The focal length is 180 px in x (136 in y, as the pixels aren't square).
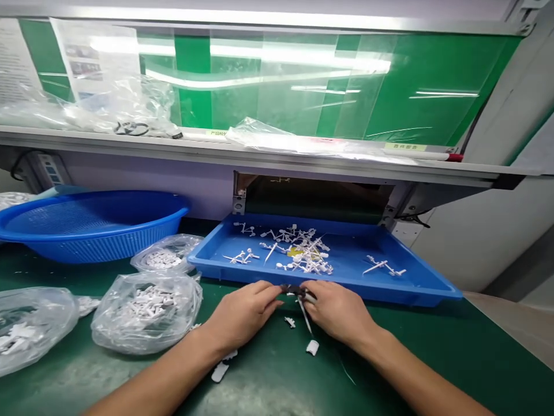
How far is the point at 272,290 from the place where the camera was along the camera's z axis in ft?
0.984

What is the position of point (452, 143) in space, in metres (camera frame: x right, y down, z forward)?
(0.481, -0.236, 0.531)

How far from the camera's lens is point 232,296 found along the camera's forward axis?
29.2cm

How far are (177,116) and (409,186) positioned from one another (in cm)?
78.9

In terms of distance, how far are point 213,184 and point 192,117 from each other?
0.977 ft

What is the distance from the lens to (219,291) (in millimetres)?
398

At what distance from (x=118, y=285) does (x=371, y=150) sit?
2.231 ft

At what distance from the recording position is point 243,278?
0.422 m

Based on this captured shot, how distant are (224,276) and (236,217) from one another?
35.3 centimetres

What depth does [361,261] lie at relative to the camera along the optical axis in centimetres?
54.9

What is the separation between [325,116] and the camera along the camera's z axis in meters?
0.506

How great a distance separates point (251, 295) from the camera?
0.916 ft

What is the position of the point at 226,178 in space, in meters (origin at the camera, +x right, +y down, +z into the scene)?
(-0.184, -0.143, 0.648)

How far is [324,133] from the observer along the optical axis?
527mm

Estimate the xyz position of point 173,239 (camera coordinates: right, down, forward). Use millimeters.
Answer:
(-290, 115, 497)

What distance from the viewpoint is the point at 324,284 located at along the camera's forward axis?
1.095 ft

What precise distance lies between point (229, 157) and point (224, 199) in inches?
11.33

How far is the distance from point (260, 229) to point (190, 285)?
0.337m
